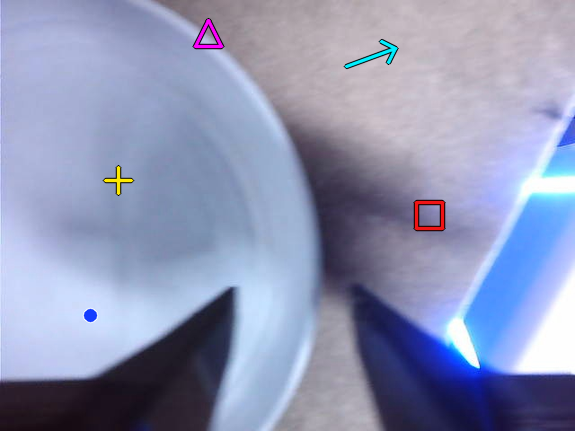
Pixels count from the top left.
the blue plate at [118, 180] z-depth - 17 centimetres
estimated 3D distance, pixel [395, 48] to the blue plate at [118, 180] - 12 centimetres
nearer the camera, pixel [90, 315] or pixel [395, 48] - pixel [395, 48]
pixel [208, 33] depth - 15 centimetres
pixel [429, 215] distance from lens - 15 centimetres
